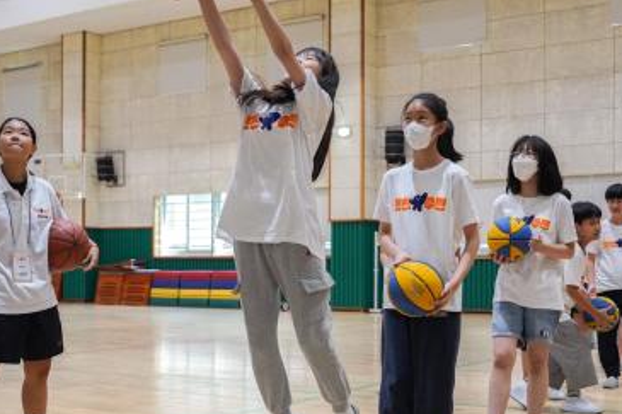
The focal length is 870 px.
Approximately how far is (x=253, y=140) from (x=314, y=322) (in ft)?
2.30

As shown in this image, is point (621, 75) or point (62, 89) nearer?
point (621, 75)

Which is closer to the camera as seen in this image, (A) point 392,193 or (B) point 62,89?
(A) point 392,193

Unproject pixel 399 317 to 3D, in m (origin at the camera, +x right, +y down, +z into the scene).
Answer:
(0.35, 0.43, 3.40)

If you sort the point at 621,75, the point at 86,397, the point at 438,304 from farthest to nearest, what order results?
the point at 621,75, the point at 86,397, the point at 438,304

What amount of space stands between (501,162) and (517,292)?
38.1ft

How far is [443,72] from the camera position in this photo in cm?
1621

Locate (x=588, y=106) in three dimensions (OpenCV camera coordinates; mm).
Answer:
(4723, -1708, 14817)

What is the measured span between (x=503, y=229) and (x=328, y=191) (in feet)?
42.8

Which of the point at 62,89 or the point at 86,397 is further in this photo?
the point at 62,89

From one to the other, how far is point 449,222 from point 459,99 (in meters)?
13.0

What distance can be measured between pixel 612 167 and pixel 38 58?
1400 centimetres

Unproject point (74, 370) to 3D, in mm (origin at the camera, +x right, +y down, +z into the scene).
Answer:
(-2051, 1417, 7542)

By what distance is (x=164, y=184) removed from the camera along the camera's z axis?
64.2 feet

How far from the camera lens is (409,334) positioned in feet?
11.1

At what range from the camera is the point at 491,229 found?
164 inches

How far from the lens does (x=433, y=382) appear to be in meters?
3.28

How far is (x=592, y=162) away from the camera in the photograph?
14703 mm

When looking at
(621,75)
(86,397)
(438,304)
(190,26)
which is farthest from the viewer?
(190,26)

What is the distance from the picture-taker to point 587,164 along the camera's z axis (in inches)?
580

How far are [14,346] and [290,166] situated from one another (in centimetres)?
154

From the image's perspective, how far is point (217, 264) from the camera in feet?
62.1

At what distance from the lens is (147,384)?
6.73m
